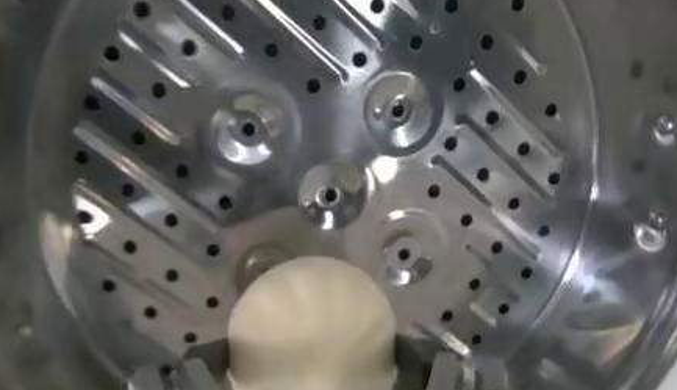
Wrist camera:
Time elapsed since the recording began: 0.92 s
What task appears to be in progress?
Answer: Moving a bun with a gripper
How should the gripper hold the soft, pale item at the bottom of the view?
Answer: Gently, without squeezing it
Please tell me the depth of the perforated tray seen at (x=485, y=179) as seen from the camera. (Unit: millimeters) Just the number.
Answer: 261
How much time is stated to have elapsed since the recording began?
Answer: 0.92 s
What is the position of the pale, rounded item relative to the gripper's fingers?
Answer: The pale, rounded item is between the gripper's fingers.
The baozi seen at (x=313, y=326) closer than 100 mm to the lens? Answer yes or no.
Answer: no
